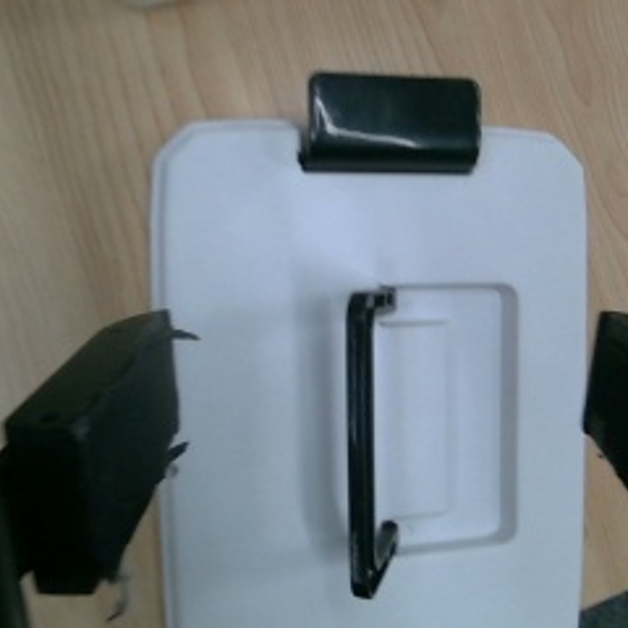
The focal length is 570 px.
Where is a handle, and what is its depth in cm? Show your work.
Pixel: (365, 443)
Endpoints: (369, 291), (373, 595)
Size in the image = sqrt((373 - 369)^2 + (595 - 291)^2) = 304 px
True size: about 10.5 cm
Distance = focal length * true size / size in the image = 570 * 10.5 / 304 = 19.7 cm
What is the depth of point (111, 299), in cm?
23.1
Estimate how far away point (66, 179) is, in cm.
22.5
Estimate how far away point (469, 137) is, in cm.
21.1
